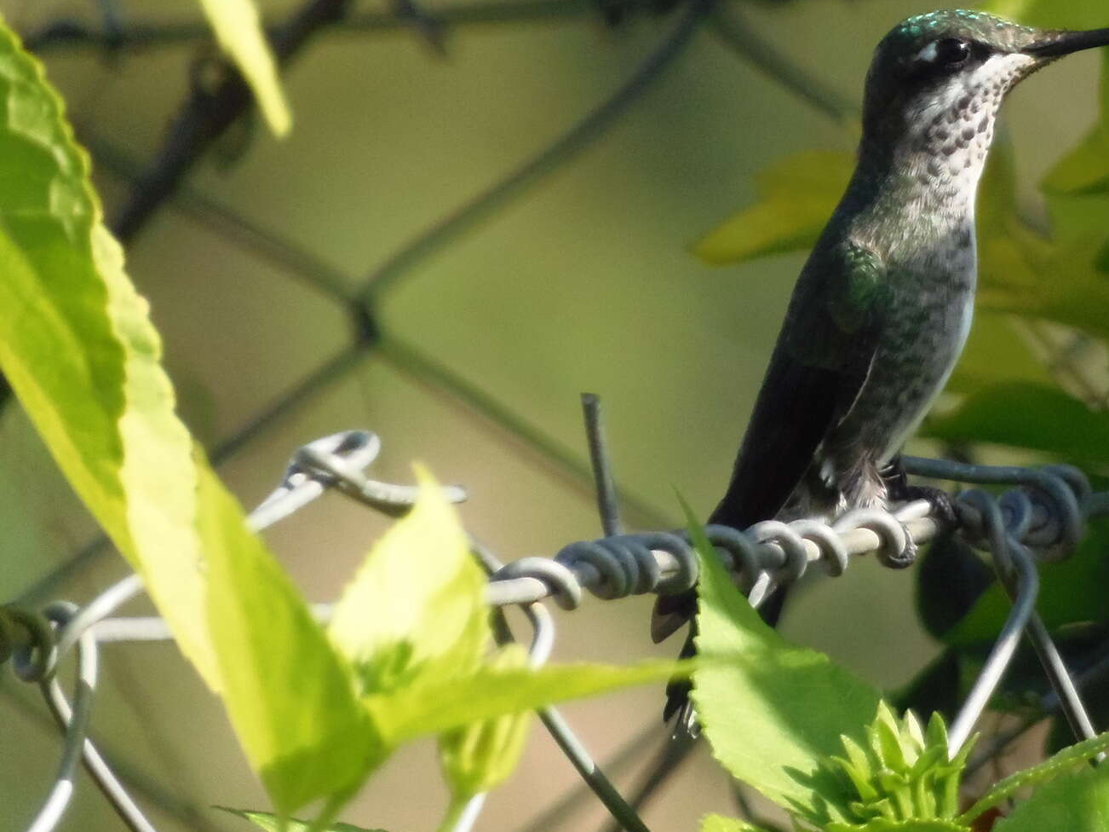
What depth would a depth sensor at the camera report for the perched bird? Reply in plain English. I'd say 397 mm.
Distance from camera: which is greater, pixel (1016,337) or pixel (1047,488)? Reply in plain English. Looks like pixel (1016,337).
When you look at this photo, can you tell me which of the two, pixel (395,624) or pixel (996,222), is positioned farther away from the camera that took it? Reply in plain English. I'd go with pixel (996,222).
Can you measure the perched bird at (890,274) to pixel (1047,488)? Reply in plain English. They're about 131 mm apart.
